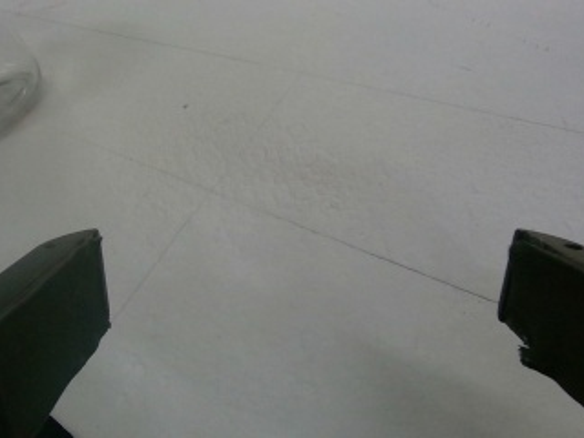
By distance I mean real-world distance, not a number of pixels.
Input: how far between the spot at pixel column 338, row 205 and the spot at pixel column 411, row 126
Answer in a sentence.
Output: Between the spot at pixel column 338, row 205 and the spot at pixel column 411, row 126, the distance is 0.059 m.
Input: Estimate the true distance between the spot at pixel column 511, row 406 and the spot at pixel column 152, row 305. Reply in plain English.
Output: Straight-line distance, the spot at pixel column 511, row 406 to the spot at pixel column 152, row 305: 0.132 m.
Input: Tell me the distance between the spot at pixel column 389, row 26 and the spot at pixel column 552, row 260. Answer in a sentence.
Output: Measured in 3D, the distance from the spot at pixel column 389, row 26 to the spot at pixel column 552, row 260 is 0.208 m.
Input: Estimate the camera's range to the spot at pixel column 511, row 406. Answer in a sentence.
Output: The distance from the camera to the spot at pixel column 511, row 406 comes out to 0.129 m.
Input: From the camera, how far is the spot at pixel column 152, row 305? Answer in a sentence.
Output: Judging by eye, the spot at pixel column 152, row 305 is 0.160 m from the camera.
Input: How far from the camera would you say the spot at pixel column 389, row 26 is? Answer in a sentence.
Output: The range from the camera to the spot at pixel column 389, row 26 is 0.246 m.
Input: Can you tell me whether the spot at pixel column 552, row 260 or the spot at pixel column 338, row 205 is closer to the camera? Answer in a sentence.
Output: Of the spot at pixel column 552, row 260 and the spot at pixel column 338, row 205, nearest the camera position is the spot at pixel column 552, row 260.
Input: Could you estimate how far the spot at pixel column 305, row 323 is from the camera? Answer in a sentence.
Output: The spot at pixel column 305, row 323 lies at roughly 0.150 m from the camera.
